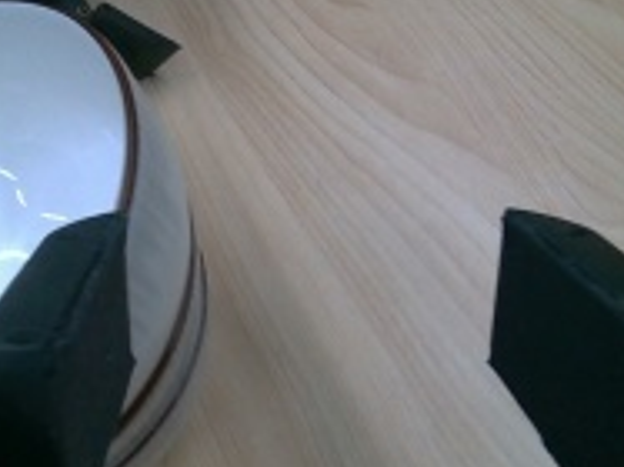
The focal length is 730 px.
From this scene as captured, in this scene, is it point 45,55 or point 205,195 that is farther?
point 205,195

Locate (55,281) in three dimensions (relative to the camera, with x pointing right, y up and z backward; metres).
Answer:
(-0.030, -0.006, -0.081)

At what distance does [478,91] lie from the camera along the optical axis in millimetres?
319

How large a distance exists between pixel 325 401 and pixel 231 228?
0.248 feet

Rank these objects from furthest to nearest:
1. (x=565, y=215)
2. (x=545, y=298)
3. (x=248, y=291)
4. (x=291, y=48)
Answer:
(x=291, y=48), (x=565, y=215), (x=248, y=291), (x=545, y=298)

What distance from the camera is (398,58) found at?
329mm

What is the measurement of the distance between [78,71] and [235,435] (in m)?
0.128

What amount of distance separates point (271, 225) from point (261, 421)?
0.251 ft

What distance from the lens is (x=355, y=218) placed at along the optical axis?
0.285m

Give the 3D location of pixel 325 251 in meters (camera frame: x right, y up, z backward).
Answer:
(0.004, -0.007, -0.277)

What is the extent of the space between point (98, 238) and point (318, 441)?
16.6 centimetres

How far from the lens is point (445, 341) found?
0.260 m

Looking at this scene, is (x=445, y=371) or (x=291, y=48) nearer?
(x=445, y=371)

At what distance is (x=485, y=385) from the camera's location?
253 mm

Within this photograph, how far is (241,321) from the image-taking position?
261 mm

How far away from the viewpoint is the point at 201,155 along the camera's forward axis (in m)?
0.299

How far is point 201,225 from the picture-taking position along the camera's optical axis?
0.280 metres

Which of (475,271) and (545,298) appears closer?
(545,298)

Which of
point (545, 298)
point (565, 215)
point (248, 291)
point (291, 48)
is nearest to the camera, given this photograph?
point (545, 298)

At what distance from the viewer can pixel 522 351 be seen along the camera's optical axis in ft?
0.325

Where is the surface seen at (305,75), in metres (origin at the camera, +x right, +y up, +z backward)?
(-0.004, 0.071, -0.325)

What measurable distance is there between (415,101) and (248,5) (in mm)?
97
